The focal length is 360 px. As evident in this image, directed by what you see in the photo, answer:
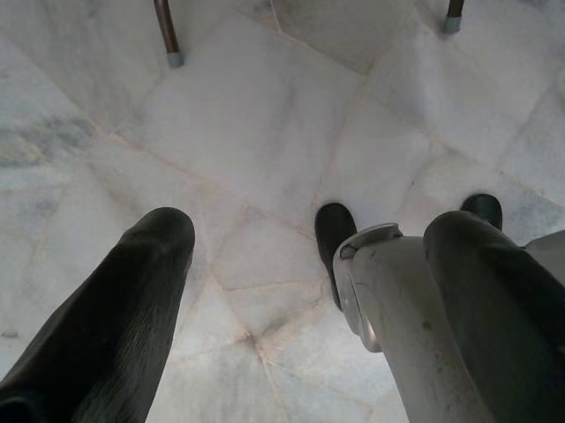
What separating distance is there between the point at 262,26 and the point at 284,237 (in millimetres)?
353

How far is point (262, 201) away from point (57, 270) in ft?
1.279

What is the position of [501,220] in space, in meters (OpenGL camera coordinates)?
(0.359, -0.016, -0.587)

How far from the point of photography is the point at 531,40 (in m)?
0.568

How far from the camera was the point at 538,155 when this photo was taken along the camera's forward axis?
58.1cm

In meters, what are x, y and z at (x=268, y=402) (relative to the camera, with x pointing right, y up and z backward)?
(-0.031, -0.339, -0.623)

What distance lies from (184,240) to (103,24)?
660 millimetres

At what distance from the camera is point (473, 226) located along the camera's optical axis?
8.9 centimetres

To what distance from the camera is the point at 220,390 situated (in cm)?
62.6

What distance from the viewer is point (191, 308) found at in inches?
24.44

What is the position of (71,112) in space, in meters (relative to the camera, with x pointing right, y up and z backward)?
(-0.373, 0.172, -0.606)

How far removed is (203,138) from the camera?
0.600 metres

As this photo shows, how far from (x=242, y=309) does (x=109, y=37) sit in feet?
1.699

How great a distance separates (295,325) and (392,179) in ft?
0.986

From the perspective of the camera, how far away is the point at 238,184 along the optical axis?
0.604 m

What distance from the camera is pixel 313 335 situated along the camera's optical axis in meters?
0.613

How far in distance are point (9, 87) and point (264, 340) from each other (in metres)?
0.626

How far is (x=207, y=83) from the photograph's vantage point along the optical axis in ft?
1.942
